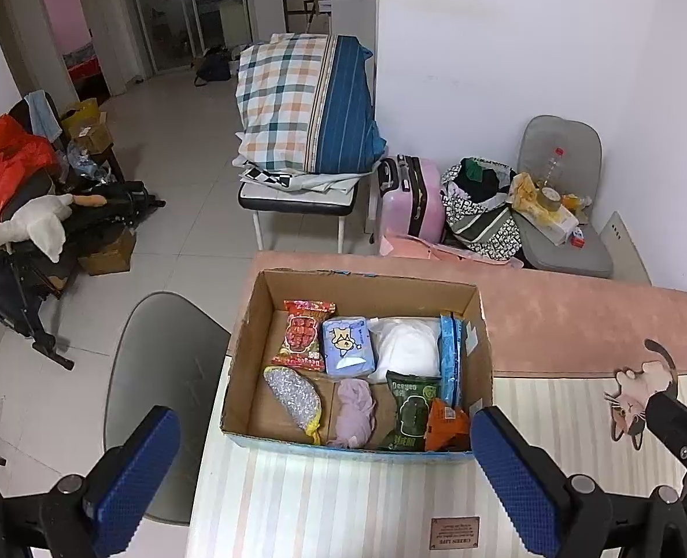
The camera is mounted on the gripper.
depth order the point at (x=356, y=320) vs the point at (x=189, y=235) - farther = point at (x=189, y=235)
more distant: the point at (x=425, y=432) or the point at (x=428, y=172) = point at (x=428, y=172)
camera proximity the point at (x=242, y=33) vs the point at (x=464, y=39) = point at (x=464, y=39)
